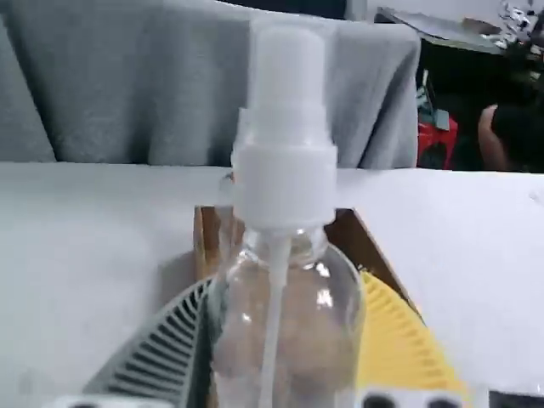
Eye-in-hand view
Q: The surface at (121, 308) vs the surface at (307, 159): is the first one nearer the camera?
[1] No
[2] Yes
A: 1
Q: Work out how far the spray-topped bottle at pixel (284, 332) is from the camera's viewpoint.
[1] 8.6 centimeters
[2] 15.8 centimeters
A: 1
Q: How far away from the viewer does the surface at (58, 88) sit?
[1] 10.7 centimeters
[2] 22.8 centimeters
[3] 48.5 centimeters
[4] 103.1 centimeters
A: 3
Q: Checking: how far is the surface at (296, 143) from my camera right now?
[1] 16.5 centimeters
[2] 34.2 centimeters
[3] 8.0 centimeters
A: 3
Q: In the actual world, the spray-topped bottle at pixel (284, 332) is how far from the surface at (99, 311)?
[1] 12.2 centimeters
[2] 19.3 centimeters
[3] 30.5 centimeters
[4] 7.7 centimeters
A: 3
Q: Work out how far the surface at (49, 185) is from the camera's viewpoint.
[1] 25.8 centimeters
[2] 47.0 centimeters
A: 2
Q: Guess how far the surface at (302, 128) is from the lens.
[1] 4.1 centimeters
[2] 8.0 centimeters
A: 2
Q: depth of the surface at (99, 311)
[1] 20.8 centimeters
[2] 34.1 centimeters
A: 2
